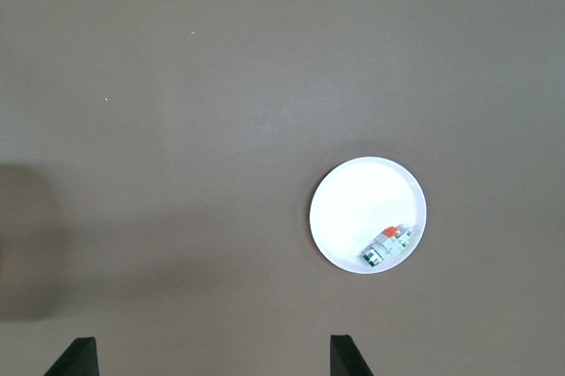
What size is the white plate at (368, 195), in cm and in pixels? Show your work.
Physical size ≈ 18.3 cm
Edge pixels: (368, 157), (368, 273)
Size in pixels = 273 − 157 = 116 px
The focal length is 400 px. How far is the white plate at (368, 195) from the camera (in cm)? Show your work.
Distance = focal length × physical size ÷ size in pixels = 400 × 18.3 ÷ 116 = 63.1 cm
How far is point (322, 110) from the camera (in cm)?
61.6
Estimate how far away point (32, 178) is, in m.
0.615
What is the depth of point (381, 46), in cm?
60.7
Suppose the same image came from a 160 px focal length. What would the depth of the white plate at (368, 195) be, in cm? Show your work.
Distance = focal length × physical size ÷ size in pixels = 160 × 18.3 ÷ 116 = 25.2 cm
